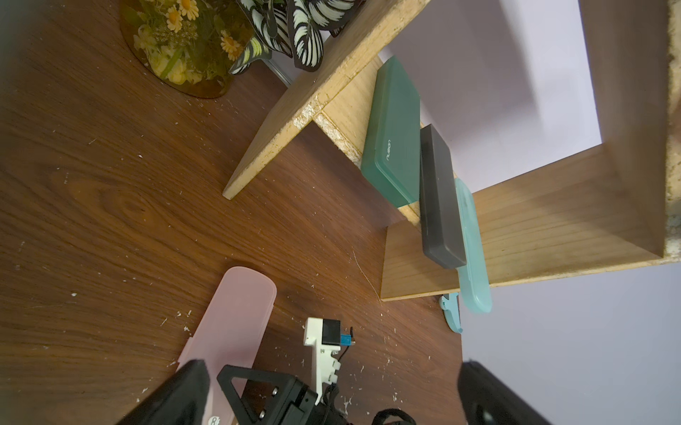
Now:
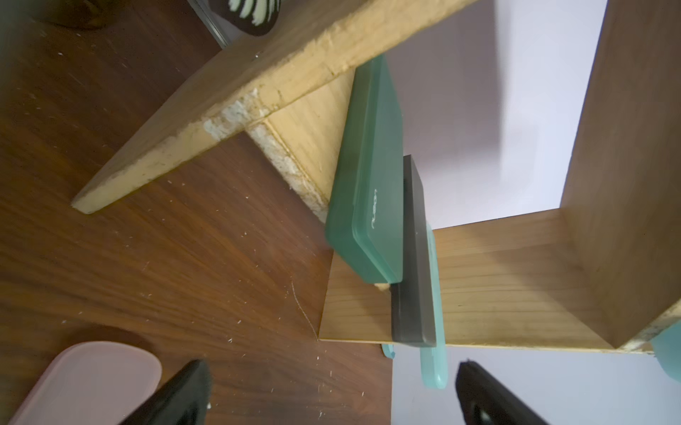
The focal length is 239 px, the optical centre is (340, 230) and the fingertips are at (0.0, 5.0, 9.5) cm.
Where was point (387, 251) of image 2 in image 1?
[400, 178]
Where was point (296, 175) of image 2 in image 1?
[341, 139]
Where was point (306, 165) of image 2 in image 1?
[346, 133]
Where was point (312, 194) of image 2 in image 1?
[351, 150]
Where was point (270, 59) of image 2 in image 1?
[321, 80]
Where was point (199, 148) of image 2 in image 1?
[291, 136]
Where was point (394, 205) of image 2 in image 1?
[407, 153]
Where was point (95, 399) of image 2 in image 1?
[244, 296]
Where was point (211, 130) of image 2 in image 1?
[297, 124]
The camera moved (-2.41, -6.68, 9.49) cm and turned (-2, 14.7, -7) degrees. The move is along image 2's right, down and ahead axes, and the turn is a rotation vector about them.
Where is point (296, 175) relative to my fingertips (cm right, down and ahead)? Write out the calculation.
Match in image 1: (341, 139)
Lens distortion: small, but non-square pixels can throw off triangulation
Depth: about 13.2 cm
Right of the camera: about -2.5 cm
Down from the camera: about -2.8 cm
From the fingertips = (right, down, depth) - fingertips = (-2.5, -2.8, 13.2) - (0.0, 5.0, 9.5) = (-2.5, -7.8, 3.7) cm
Between the fingers? no
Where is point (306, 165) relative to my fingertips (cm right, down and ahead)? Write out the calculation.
Match in image 1: (346, 133)
Lens distortion: small, but non-square pixels can throw off triangulation
Depth: about 13.3 cm
Right of the camera: about -1.9 cm
Down from the camera: about -3.4 cm
From the fingertips = (right, down, depth) - fingertips = (-1.9, -3.4, 13.3) - (0.0, 5.0, 9.5) = (-1.9, -8.4, 3.8) cm
Between the fingers? no
